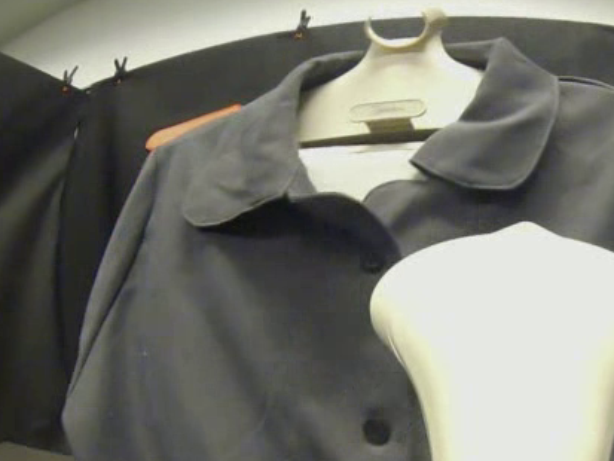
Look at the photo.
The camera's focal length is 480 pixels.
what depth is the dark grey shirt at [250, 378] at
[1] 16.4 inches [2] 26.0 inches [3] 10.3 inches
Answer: 3
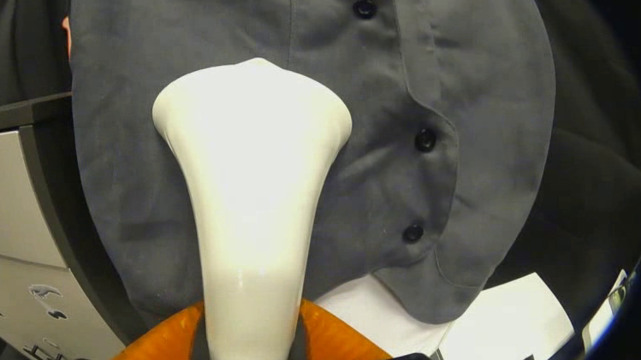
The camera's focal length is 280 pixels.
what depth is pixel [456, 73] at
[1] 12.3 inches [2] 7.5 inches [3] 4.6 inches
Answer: 2
